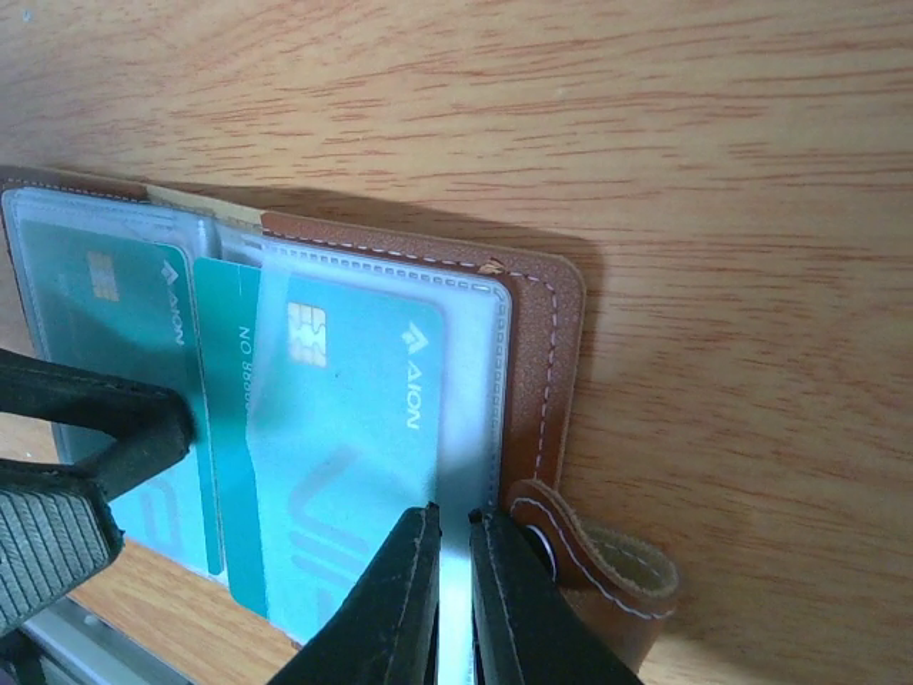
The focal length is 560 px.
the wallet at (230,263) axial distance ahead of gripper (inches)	1.1
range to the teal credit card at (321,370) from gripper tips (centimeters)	3.7
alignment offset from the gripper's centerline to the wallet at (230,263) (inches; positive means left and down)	(1.6, -1.6)
